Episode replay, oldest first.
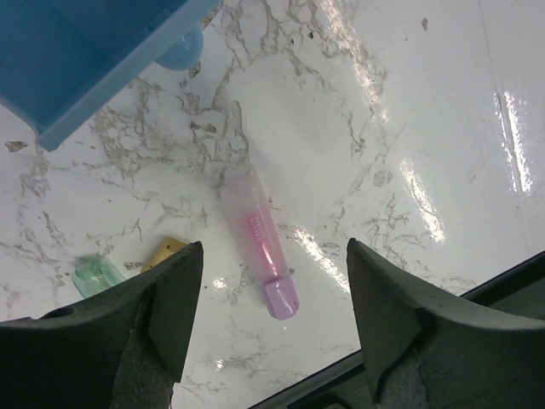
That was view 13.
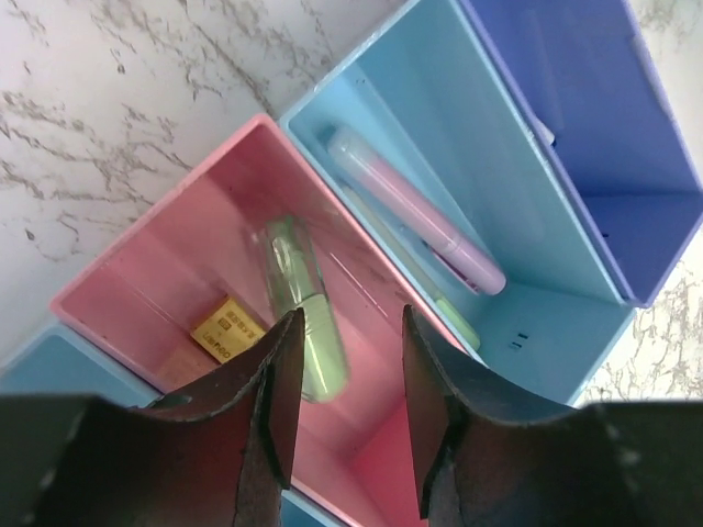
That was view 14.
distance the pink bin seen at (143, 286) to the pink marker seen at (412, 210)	120 mm.
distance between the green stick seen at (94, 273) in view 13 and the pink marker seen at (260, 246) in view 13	99 mm.
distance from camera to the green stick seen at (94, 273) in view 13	196 mm.
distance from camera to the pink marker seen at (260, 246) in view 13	211 mm.
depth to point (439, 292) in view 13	88 mm.
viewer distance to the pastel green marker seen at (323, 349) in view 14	195 mm.
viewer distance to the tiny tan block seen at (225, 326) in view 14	178 mm.
